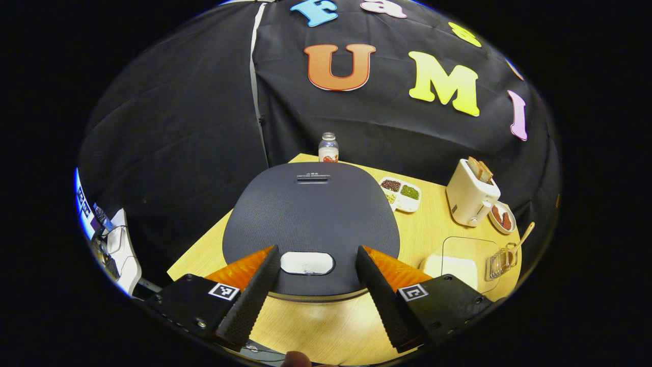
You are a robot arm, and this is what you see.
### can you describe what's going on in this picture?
a two-fingered gripper is reaching over a wooden table with a big rounded kitchen appliance in front of it. there's also a toaster, a bottle and some food in dishes on the table. behind it all is a dark curtain decorated with big colourful letters.

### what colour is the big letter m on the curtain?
the letter m is yellow.

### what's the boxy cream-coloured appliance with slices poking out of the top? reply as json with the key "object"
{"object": "toaster"}

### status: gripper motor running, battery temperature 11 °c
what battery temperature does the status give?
11 °c

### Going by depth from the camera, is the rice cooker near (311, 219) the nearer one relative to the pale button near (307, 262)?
no

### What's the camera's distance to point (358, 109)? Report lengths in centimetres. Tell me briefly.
About 61.9 centimeters.

